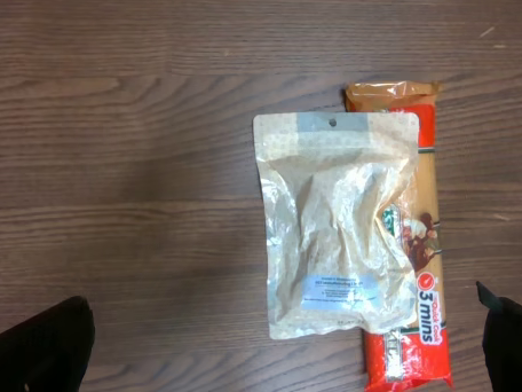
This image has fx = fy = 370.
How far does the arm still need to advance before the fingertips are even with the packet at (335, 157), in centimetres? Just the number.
27.9
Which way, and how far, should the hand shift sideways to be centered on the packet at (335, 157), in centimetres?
5.2 right
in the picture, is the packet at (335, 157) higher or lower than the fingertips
higher
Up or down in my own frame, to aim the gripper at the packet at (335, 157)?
down
